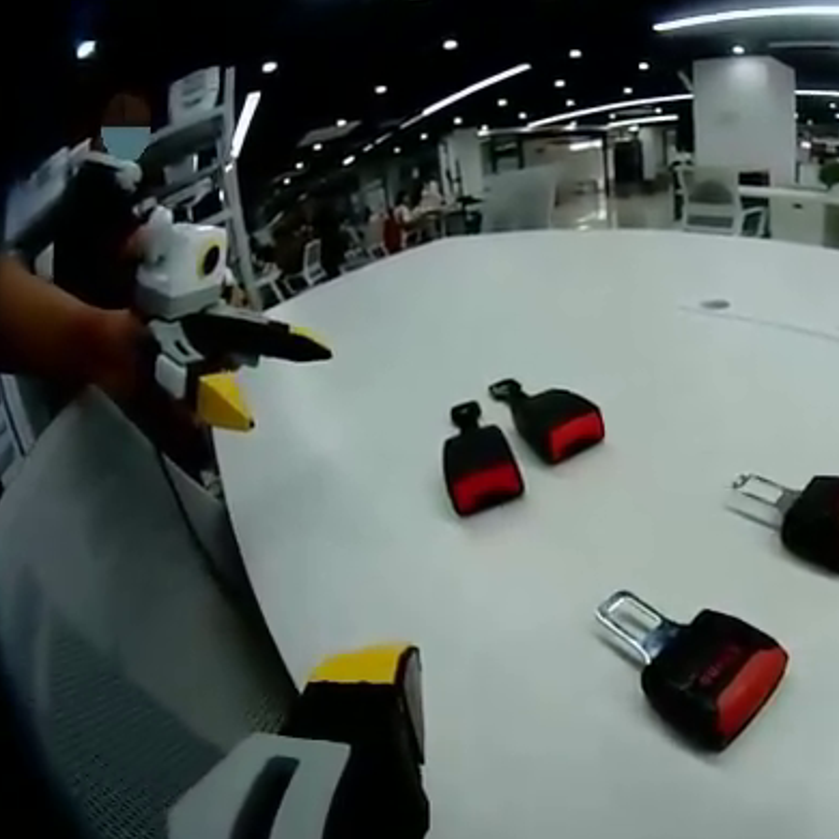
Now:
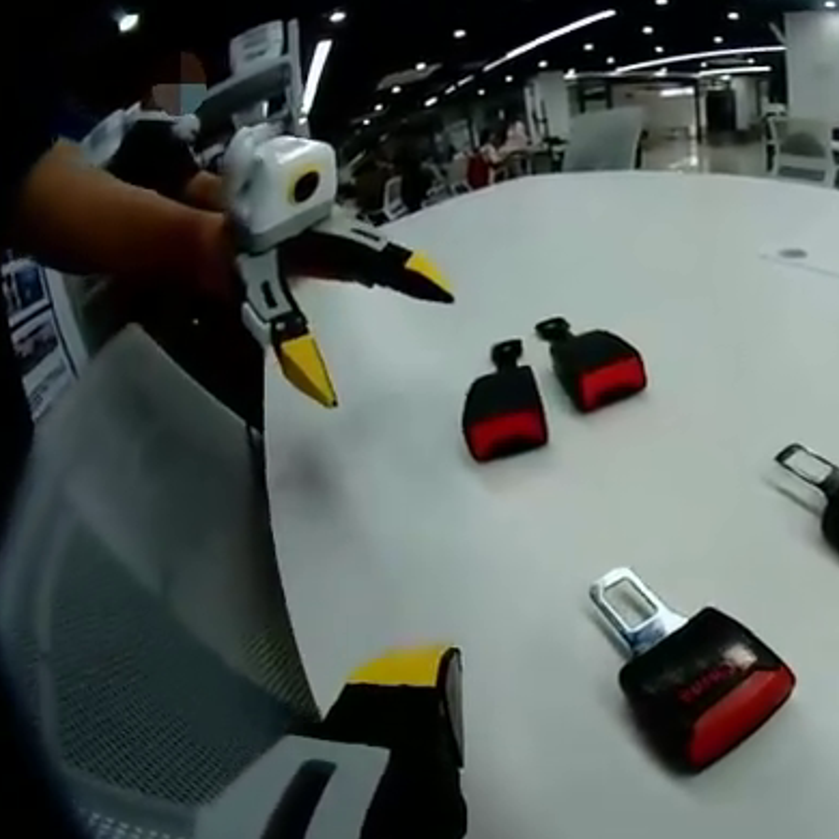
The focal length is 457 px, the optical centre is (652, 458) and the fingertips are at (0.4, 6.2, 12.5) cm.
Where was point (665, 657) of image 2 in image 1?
[681, 656]
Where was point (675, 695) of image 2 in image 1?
[695, 685]
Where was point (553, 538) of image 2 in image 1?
[547, 574]
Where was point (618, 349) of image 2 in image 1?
[577, 405]
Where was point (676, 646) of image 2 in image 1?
[686, 645]
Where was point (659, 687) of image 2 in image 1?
[682, 681]
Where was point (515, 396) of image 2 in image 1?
[488, 453]
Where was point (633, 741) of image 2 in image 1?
[658, 730]
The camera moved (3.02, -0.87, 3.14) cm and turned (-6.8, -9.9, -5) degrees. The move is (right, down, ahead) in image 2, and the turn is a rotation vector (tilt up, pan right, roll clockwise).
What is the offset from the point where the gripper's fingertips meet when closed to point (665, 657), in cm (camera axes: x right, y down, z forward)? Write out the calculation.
Same point in image 1: (681, 656)
Lens distortion: small
Without the rotation = (681, 656) rotated by (6.8, 9.9, 5) degrees = (744, 603)
Parallax in x = 744 − 665 = 79 px
Pixels from centre = 744 − 652 = 92 px
Depth = (focal length × move right − pixels from centre × move ahead) ÷ parallax = (457 × 3.02 − 92 × 3.14) ÷ 79 = (1380.14 − 288.88) ÷ 79 = 1091.26 ÷ 79 = 13.8 cm
Right of the camera ≈ 0.4 cm
Down from the camera ≈ 6.5 cm
From the fingertips = (right, down, depth) − fingertips = (0.4, 6.5, 13.8) − (0.4, 6.2, 12.5) = (0.0, 0.3, 1.3) cm
Would the fingertips close on that exact spot? maybe
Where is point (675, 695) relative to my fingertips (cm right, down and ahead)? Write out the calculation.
Same point in image 1: (695, 685)
Lens distortion: large, but it has little effect on this depth
Without the rotation = (695, 685) rotated by (6.8, 9.9, 5) degrees = (755, 632)
Parallax in x = 755 − 675 = 80 px
Pixels from centre = 755 − 652 = 103 px
Depth = (focal length × move right − pixels from centre × move ahead) ÷ parallax = (457 × 3.02 − 103 × 3.14) ÷ 80 = (1380.14 − 323.42) ÷ 80 = 1056.72 ÷ 80 = 13.2 cm
Right of the camera ≈ 0.7 cm
Down from the camera ≈ 7.6 cm
From the fingertips = (right, down, depth) − fingertips = (0.7, 7.6, 13.2) − (0.4, 6.2, 12.5) = (0.3, 1.4, 0.7) cm
Would the fingertips close on that exact spot? maybe
